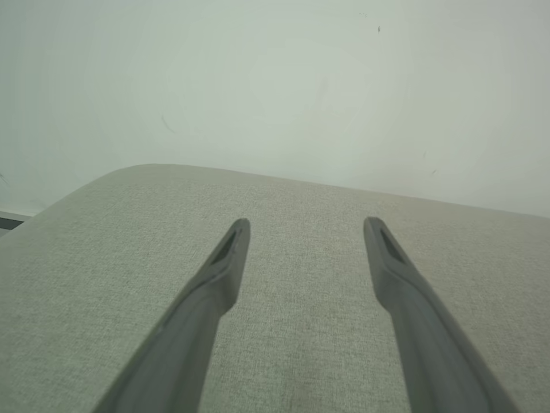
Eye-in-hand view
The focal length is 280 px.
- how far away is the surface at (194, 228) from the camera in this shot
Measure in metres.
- 0.314m
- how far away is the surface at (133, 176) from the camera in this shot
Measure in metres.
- 0.446m
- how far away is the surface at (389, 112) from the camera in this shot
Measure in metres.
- 0.538m
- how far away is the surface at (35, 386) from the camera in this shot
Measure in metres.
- 0.174m
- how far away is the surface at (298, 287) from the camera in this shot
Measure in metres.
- 0.240m
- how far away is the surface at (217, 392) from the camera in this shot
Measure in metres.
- 0.172m
